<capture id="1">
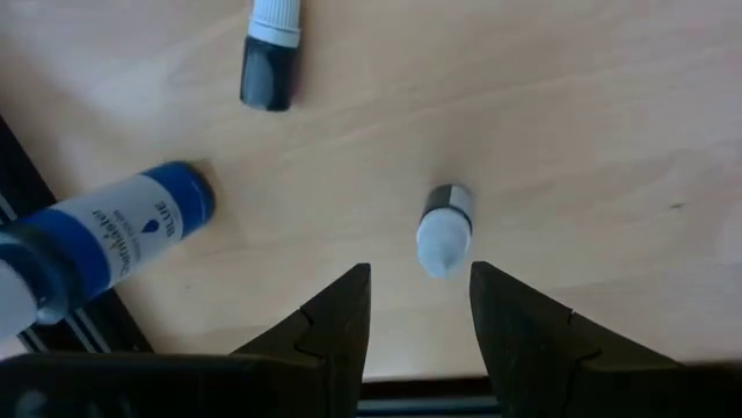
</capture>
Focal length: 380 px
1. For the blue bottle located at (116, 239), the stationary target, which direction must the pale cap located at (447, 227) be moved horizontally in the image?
left
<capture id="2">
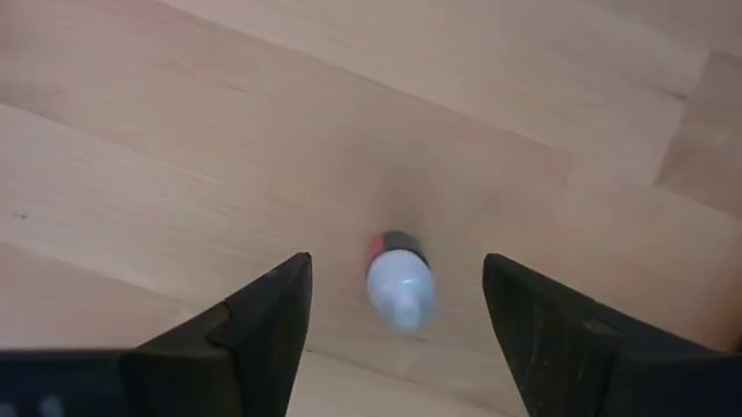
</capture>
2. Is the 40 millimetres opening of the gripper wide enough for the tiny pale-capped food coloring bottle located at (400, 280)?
yes
